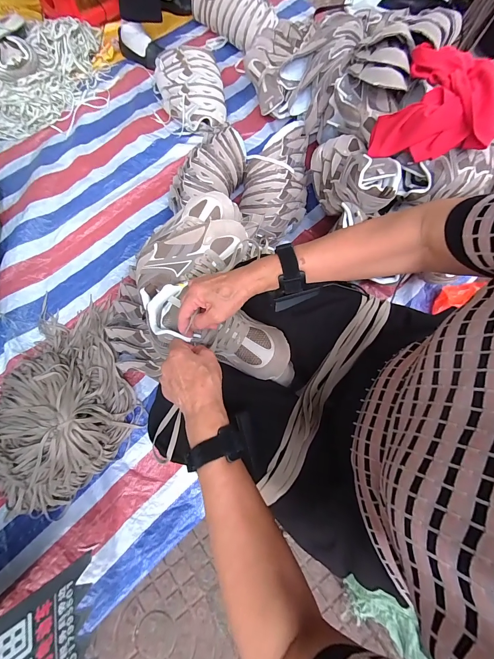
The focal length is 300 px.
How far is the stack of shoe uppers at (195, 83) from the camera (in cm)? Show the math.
Opposite edges: (190, 46), (190, 132)
Real size ≈ 29.7 cm
Size in pixels = 132 − 46 = 86 px
Depth = focal length × real size ÷ size in pixels = 300 × 29.7 ÷ 86 = 103.6 cm
